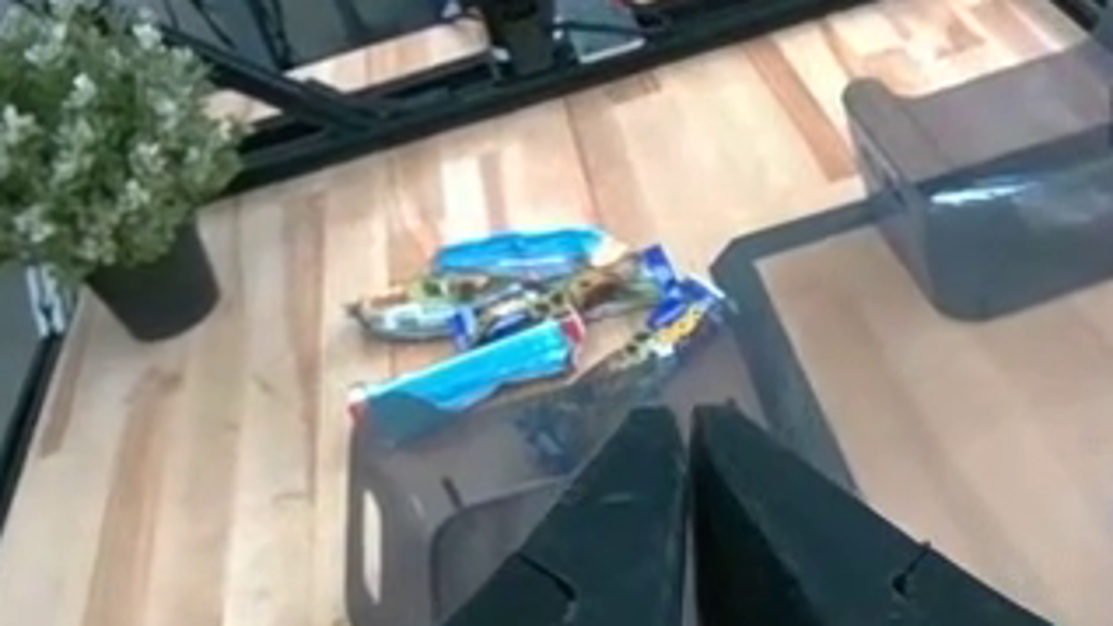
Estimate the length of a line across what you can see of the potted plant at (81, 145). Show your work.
Physical size ≈ 15.7 cm
Opposite edges: (40, 267), (127, 12)
Apparent size = √((127 - 40)² + (267 - 12)²) = 269 px
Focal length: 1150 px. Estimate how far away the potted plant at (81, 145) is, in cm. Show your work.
Distance from the camera = focal length · physical size / apparent size = 1150 · 15.7 / 269 = 67.1 cm
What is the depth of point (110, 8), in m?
0.66
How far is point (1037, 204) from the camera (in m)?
0.54
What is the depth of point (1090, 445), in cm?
50.7
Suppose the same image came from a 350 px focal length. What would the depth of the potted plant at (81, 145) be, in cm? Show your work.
Distance from the camera = focal length · physical size / apparent size = 350 · 15.7 / 269 = 20.4 cm
